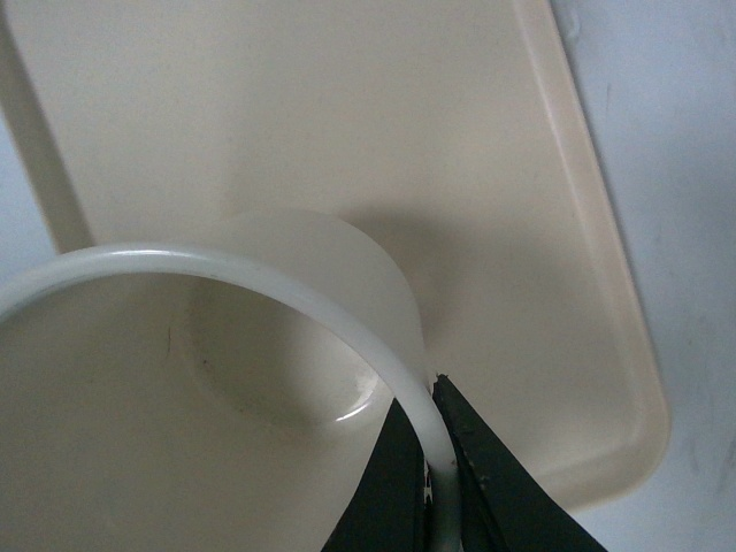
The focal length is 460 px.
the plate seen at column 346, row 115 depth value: 19.3 centimeters
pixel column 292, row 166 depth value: 19.5 centimeters
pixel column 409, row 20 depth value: 18.9 centimeters
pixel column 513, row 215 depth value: 19.5 centimeters
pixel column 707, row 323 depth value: 19.4 centimeters
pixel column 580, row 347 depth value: 19.9 centimeters
